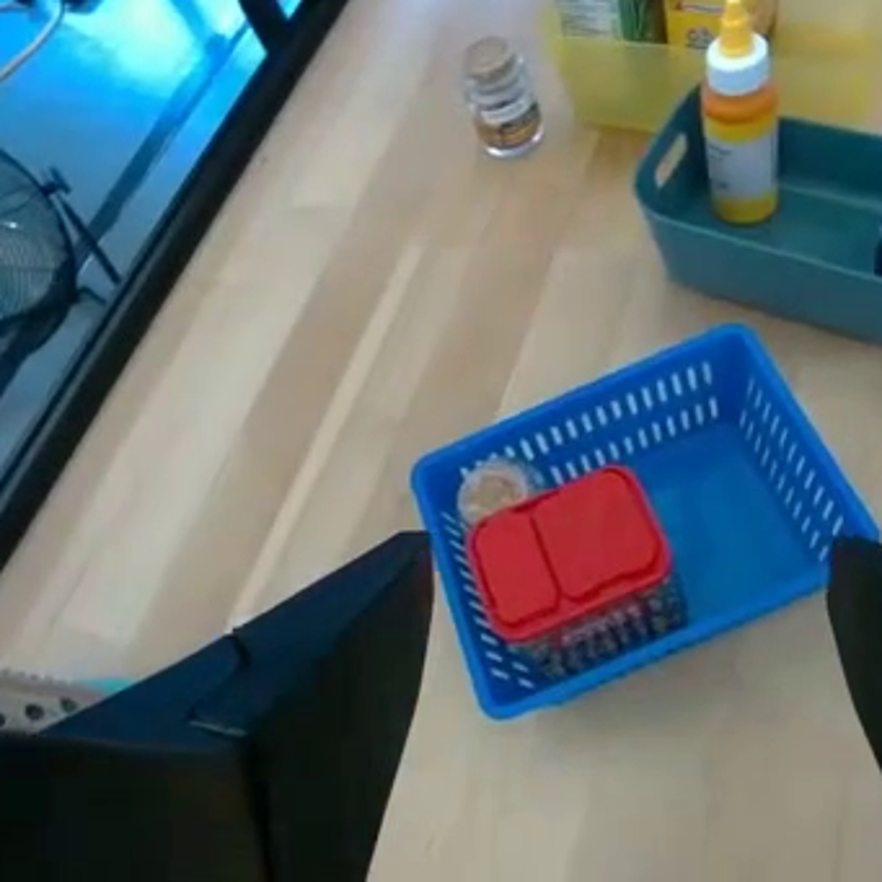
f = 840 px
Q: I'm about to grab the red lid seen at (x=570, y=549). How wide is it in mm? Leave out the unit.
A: 63
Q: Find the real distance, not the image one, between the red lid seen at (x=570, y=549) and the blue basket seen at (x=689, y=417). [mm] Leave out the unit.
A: 117
